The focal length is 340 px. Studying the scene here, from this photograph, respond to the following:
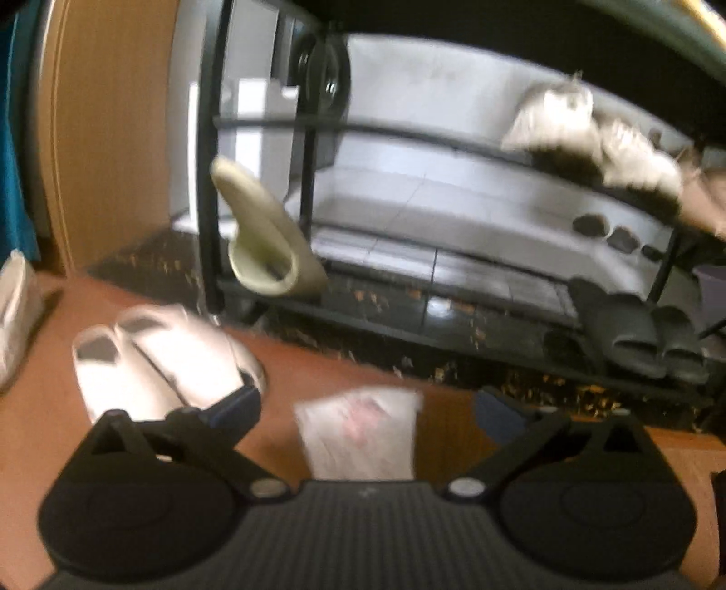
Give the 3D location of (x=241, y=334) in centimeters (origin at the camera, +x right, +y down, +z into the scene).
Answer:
(-15.7, 3.3, 40.4)

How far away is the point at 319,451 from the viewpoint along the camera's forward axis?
225 millimetres

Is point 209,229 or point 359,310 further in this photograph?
point 359,310

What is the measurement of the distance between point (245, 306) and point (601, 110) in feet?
1.76

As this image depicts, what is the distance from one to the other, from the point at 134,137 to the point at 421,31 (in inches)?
23.05

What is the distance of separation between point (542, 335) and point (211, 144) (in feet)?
1.78

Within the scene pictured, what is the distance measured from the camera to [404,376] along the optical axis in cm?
37.9

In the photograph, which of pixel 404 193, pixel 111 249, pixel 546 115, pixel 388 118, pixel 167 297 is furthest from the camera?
pixel 388 118

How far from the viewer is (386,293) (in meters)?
0.54

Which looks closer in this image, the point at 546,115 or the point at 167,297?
the point at 546,115

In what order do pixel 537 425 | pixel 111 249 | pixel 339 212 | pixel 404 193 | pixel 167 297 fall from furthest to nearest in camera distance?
pixel 404 193
pixel 339 212
pixel 111 249
pixel 167 297
pixel 537 425

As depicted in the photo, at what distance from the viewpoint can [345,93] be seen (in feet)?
4.48

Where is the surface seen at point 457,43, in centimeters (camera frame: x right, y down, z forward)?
(14.9, -43.1, 40.7)

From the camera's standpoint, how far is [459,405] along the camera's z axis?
348 mm

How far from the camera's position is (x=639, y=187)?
0.21 metres

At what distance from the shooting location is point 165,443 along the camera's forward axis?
7.7 cm

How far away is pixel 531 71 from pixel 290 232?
164.2cm

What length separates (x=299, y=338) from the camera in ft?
1.36

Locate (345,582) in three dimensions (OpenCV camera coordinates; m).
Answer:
(-0.003, 0.039, 0.036)

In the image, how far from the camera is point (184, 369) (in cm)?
28.5

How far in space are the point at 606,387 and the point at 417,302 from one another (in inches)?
12.36

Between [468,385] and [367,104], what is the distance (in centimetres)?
157.8
